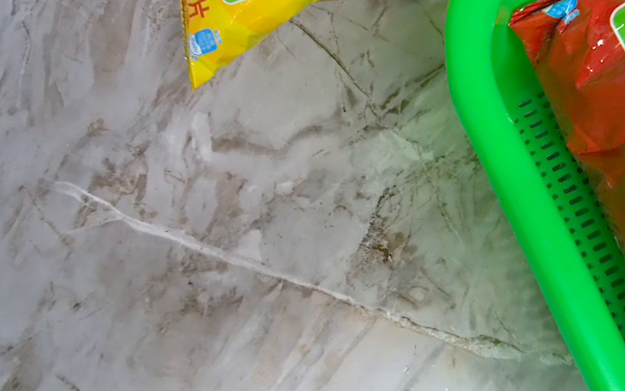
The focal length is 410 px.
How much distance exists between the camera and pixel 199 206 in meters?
0.26

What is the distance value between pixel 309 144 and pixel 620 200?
0.16 metres

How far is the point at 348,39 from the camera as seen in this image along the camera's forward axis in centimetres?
25.5

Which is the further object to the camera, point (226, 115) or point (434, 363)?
point (226, 115)

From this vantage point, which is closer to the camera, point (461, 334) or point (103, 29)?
point (461, 334)

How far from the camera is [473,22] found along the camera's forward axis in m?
0.15

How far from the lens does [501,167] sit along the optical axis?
136mm

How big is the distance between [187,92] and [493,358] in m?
0.23

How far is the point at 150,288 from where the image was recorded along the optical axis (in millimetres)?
252

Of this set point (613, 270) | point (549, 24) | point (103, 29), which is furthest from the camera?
point (103, 29)

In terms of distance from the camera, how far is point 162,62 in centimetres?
27.4

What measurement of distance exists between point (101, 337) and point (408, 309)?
0.592 feet

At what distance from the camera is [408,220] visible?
0.757ft

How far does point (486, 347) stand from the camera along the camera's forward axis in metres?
0.21

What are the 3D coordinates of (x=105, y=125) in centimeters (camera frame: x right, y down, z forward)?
(-12.8, -4.1, 27.4)

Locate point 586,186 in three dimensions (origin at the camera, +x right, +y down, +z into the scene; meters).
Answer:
(0.152, -0.004, 0.210)

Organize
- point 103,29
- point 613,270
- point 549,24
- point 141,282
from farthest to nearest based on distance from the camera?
point 103,29, point 141,282, point 613,270, point 549,24

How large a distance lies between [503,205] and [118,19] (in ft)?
0.87

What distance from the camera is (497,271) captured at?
217 millimetres

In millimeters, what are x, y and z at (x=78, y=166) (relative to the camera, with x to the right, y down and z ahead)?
(-144, -17, 273)

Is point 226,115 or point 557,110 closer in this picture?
point 557,110

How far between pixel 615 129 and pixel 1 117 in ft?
1.16

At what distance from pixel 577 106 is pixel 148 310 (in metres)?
0.25
